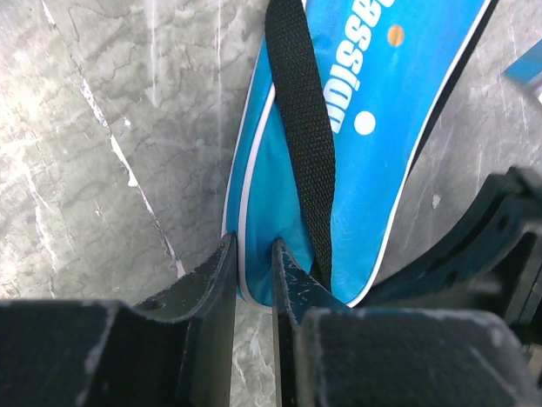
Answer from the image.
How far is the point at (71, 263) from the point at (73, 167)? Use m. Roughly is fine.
I'd say 0.04 m.
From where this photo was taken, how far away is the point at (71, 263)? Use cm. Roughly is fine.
About 14 cm.
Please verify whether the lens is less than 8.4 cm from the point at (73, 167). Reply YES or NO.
NO
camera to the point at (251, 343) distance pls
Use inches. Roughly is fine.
I'd estimate 7 in.
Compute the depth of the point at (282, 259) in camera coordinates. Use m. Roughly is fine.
Estimated at 0.11 m.
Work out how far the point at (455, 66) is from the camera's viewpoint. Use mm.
About 172 mm from the camera.
